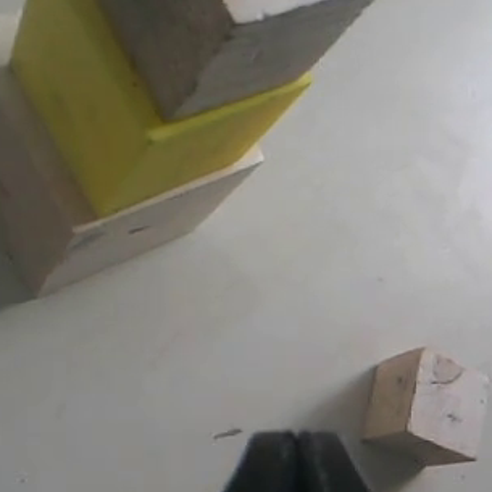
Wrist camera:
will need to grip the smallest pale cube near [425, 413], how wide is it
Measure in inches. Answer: 2.0 in
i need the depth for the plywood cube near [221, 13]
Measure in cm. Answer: 17.6 cm
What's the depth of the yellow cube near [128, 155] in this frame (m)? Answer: 0.227 m
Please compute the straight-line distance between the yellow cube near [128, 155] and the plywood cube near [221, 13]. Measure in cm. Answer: 6.5 cm
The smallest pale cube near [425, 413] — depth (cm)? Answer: 34.8 cm
